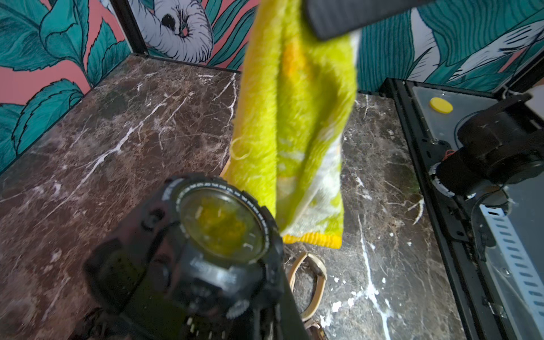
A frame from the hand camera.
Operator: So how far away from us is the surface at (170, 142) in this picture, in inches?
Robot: 14.7
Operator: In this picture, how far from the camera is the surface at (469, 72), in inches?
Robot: 19.4
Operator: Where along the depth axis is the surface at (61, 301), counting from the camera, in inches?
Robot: 9.1
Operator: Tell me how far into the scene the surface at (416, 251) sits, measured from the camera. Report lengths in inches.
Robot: 11.3
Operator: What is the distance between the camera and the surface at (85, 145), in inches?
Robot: 14.0
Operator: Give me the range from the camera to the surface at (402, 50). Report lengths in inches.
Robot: 18.7
